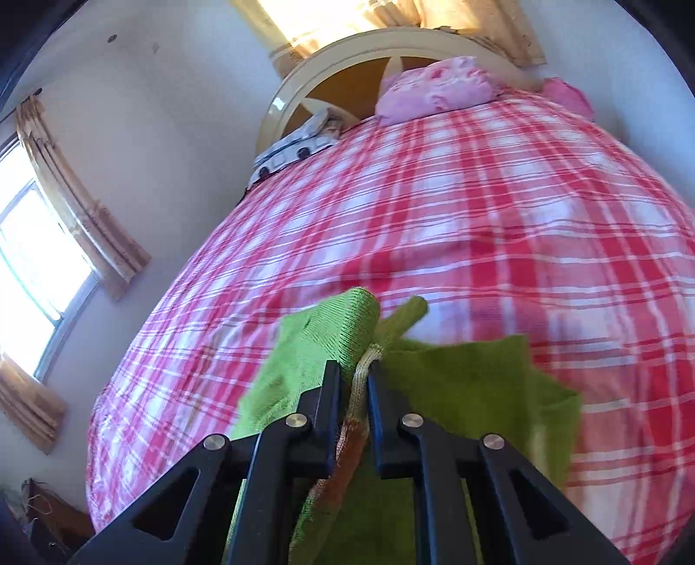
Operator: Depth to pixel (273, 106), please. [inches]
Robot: about 55.6 in
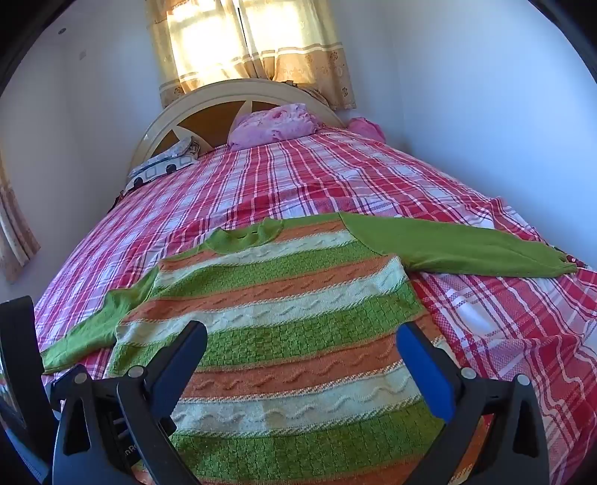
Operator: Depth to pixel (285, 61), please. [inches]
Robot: about 51.3 in
